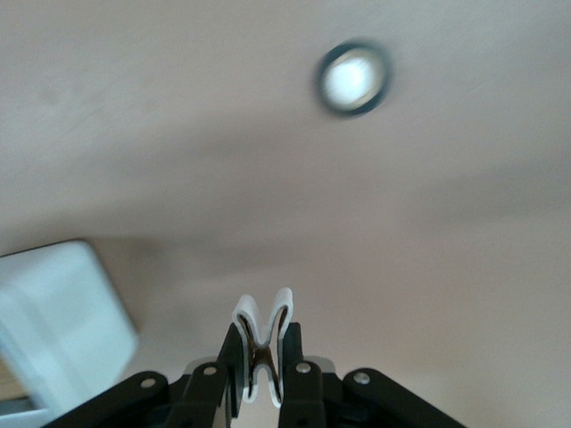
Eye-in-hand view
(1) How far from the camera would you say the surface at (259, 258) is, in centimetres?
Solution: Depth: 32.9 cm.
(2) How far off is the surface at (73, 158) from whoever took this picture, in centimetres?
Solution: Maybe 30.8 cm.
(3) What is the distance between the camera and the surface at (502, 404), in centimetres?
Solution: The camera is 36.7 cm from the surface at (502, 404).
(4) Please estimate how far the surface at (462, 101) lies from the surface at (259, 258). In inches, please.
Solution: Best guess: 8.5 in.
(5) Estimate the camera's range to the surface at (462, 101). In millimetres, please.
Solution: Approximately 262 mm.
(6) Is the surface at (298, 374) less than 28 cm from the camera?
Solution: Yes.
